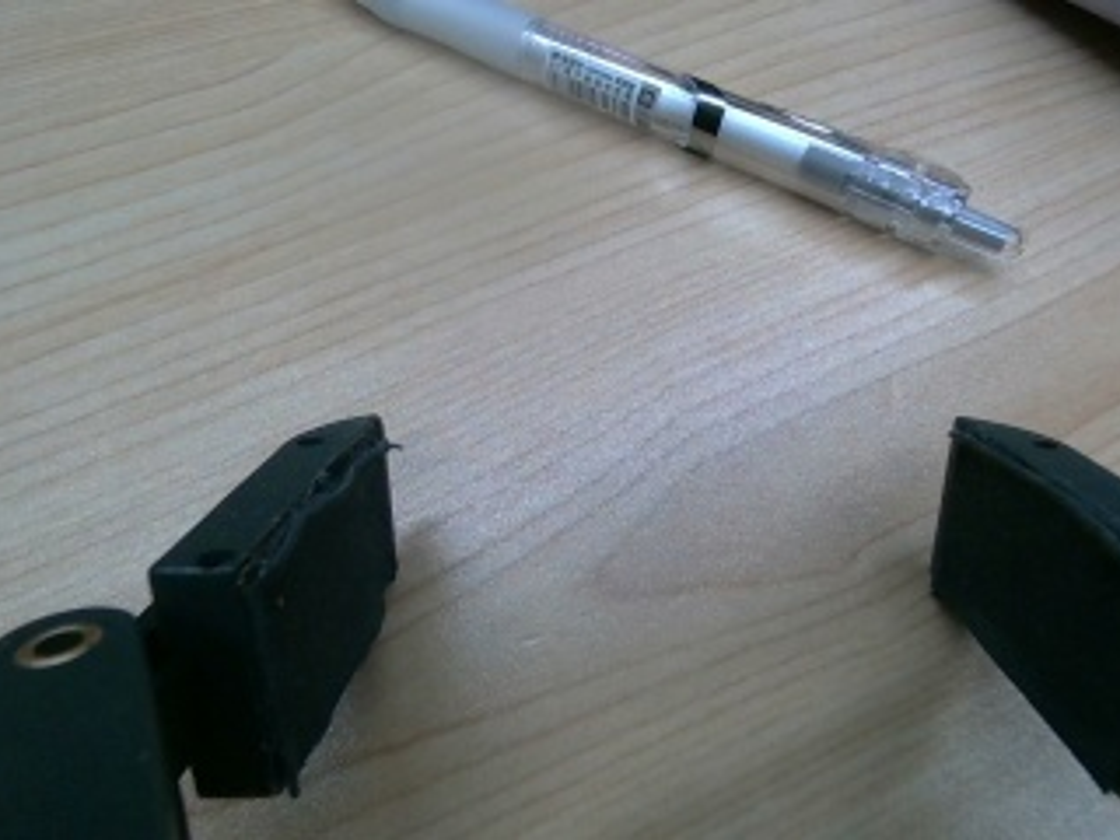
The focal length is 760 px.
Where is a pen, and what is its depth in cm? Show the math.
Location: (862, 180)
Opposite edges: (683, 145), (706, 86)
Size in pixels = √((706 - 683)² + (145 - 86)²) = 63 px
Actual size ≈ 1.1 cm
Distance from the camera = focal length × actual size / size in pixels = 760 × 1.1 / 63 = 13.3 cm
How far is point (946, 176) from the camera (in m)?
0.127
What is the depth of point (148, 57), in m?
0.155
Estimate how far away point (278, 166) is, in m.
0.140
